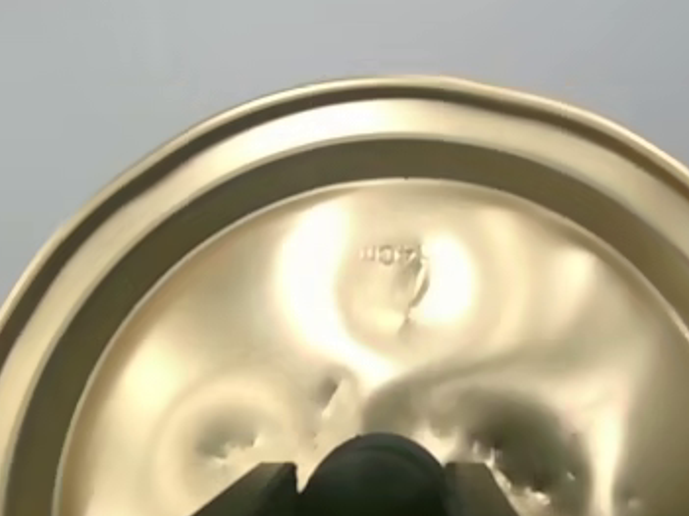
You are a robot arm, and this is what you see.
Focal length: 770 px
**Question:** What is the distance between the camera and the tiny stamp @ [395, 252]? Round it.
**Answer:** 16 cm

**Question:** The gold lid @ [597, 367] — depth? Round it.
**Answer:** 14 cm

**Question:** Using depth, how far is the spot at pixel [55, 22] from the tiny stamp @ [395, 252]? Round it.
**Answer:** 48 cm

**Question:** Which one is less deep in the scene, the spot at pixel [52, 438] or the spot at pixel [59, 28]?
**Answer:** the spot at pixel [52, 438]

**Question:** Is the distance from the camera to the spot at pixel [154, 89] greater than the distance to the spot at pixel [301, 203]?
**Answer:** yes

